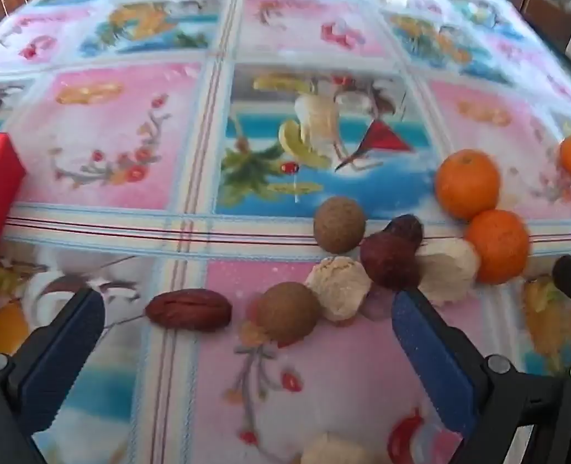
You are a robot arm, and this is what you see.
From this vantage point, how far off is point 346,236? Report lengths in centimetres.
13.4cm from the camera.
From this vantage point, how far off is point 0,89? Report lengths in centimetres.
18.9cm from the camera.
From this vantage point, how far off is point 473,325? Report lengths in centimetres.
13.2cm from the camera.
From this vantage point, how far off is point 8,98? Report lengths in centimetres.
18.4cm from the camera.
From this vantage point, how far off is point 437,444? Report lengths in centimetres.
10.4cm from the camera.
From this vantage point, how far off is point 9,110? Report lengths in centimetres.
17.7cm from the camera.
